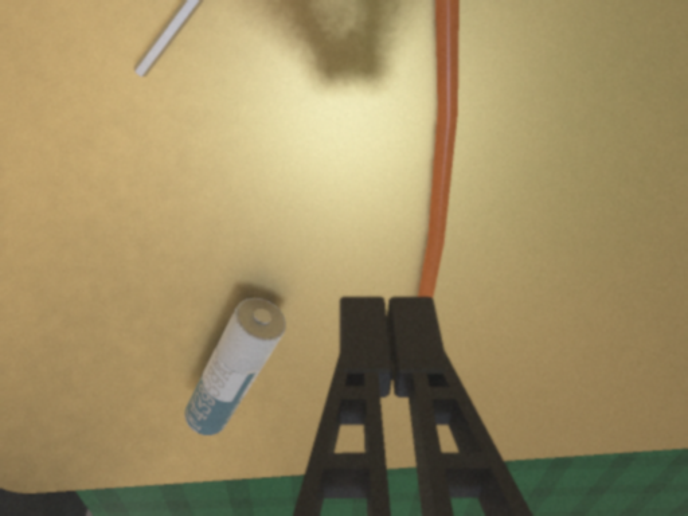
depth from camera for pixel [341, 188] Roughly 0.146 meters.
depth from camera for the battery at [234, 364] Roughly 0.170 meters.
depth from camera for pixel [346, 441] Roughly 0.243 meters.
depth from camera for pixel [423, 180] Roughly 0.146 meters.
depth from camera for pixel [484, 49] Roughly 0.121 meters.
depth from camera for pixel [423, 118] Roughly 0.133 meters.
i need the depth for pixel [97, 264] Roughly 0.160 meters.
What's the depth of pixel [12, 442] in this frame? Roughly 0.228 meters.
